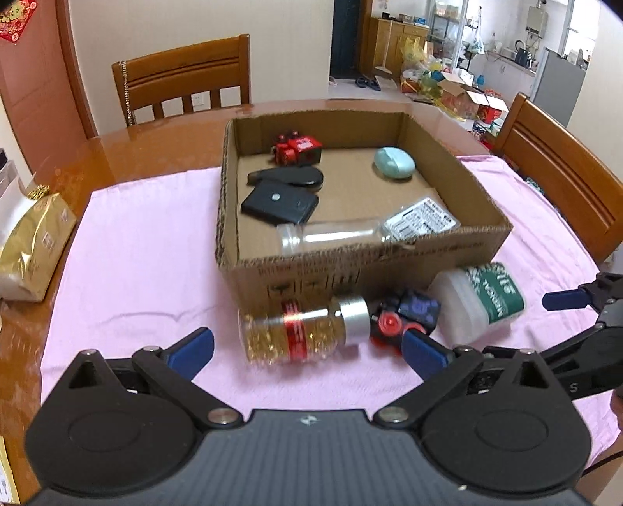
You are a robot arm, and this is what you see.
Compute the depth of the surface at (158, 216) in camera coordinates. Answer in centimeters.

About 31.0cm.

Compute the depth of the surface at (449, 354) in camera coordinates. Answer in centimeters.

About 9.1cm.

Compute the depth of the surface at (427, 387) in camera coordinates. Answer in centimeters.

About 6.8cm.

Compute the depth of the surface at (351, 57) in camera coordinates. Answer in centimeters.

About 322.9cm.

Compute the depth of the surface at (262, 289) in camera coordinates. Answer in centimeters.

About 20.0cm.

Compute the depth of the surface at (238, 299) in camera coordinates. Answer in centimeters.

About 20.2cm.

